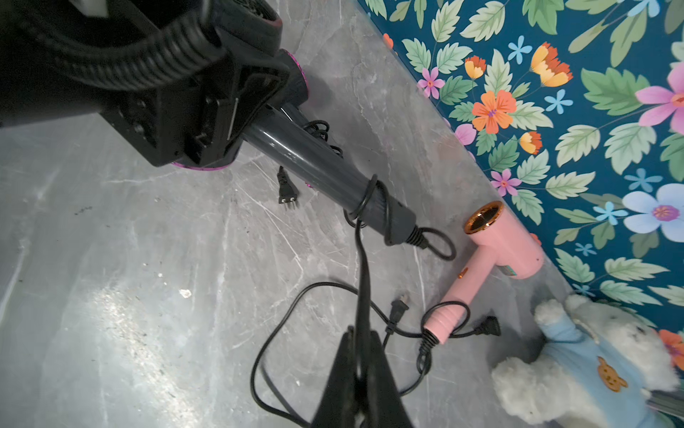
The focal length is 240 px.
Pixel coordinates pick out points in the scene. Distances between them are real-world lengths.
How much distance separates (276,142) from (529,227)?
1.658 ft

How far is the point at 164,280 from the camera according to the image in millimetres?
300

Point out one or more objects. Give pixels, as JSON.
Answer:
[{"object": "cord", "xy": [364, 259]}]

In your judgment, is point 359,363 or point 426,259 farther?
point 426,259

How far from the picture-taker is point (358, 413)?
0.201 feet

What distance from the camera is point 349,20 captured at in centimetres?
50.2

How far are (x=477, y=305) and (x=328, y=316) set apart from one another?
0.848ft

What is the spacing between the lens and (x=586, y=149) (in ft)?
1.142

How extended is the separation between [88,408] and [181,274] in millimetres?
142

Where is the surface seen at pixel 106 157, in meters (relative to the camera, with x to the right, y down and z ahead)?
(-0.325, -0.062, 0.316)

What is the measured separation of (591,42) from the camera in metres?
0.291

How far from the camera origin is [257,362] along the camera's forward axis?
301mm

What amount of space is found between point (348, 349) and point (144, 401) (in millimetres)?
333

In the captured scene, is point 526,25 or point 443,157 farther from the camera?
point 443,157

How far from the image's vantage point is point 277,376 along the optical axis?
0.307 m

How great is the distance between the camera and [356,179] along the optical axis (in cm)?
19.8

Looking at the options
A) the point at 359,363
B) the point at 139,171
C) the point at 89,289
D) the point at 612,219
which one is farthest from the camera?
the point at 612,219

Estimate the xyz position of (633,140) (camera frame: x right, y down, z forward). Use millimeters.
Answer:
(359, -80, 306)
